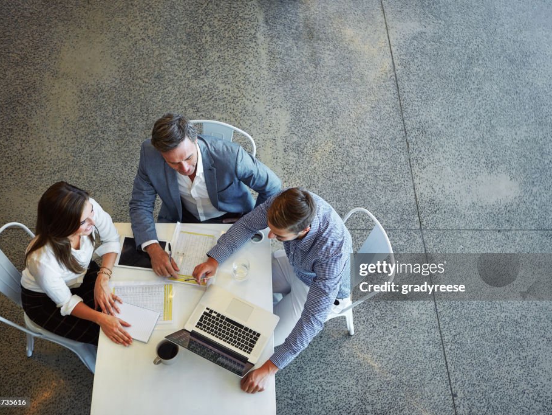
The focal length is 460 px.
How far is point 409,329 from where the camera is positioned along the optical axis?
8.27 feet

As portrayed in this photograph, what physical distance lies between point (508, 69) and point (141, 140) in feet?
9.10

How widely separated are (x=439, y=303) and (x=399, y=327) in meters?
0.29

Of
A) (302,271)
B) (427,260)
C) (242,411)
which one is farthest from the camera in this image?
(427,260)

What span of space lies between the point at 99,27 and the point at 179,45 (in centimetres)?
61

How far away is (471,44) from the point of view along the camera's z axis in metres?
3.57

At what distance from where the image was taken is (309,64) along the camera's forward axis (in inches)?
133

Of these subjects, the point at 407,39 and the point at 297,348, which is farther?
the point at 407,39

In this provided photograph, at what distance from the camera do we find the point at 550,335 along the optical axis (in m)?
2.53

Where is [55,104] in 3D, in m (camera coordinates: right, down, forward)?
(-1.47, -0.68, 3.10)

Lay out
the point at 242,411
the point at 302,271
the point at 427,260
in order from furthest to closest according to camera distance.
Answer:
the point at 427,260 > the point at 302,271 > the point at 242,411

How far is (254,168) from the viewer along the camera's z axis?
2031 mm

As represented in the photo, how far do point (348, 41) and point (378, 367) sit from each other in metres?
2.37

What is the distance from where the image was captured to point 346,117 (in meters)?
3.18

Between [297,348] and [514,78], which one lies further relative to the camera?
[514,78]

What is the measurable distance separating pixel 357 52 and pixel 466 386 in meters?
2.39

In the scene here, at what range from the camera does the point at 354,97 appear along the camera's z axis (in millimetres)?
3264

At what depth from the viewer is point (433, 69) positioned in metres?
3.43

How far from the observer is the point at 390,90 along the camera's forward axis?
3312 millimetres

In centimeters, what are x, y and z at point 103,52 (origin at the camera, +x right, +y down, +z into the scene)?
(-123, -111, 332)

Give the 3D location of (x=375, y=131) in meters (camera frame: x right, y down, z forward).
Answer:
(0.69, -0.52, 3.14)

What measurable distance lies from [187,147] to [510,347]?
6.68ft
